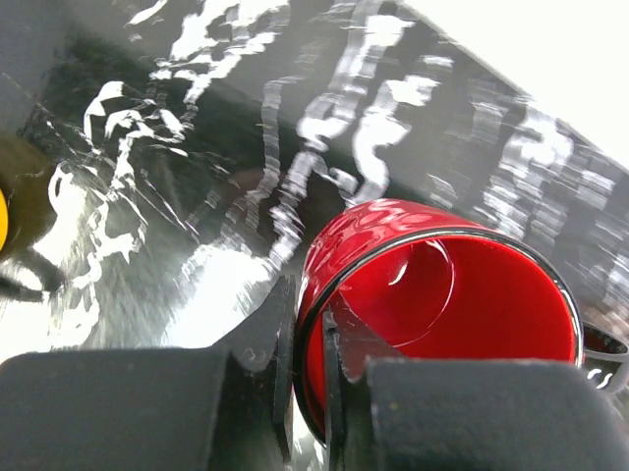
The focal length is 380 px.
Looking through the camera, the point at (68,56) is about 19.1 cm away.
Comparing how far the point at (270,324) and the red mug at (442,294) are from the camera, the farther is the red mug at (442,294).
The camera is separated from the point at (347,329) by 9.5 cm.
The scene depth at the point at (388,152) is 26.2 cm.
